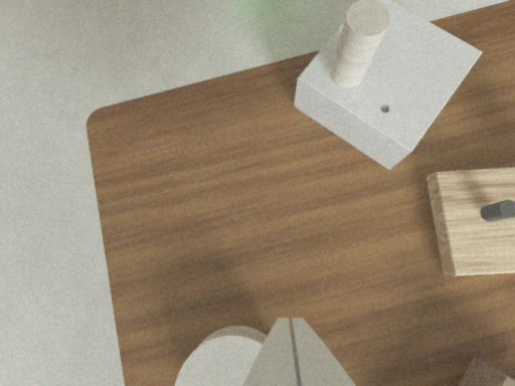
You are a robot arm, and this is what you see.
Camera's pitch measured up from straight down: 13 deg
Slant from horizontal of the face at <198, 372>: 0 deg
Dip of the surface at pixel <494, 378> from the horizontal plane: 90 deg
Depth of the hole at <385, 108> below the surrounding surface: 0.2 inches
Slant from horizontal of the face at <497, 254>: 0 deg
